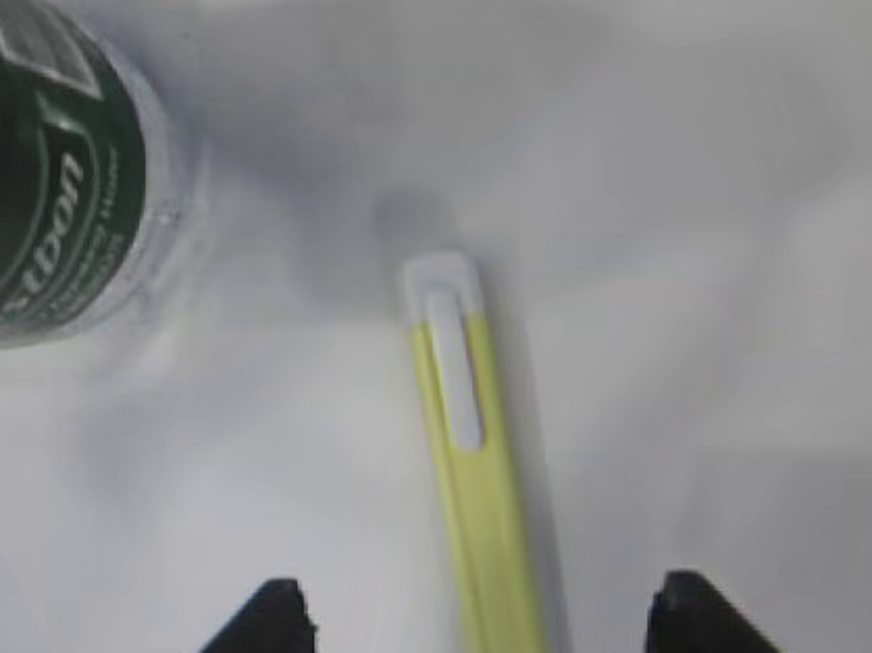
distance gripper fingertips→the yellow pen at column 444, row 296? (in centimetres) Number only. 7.9
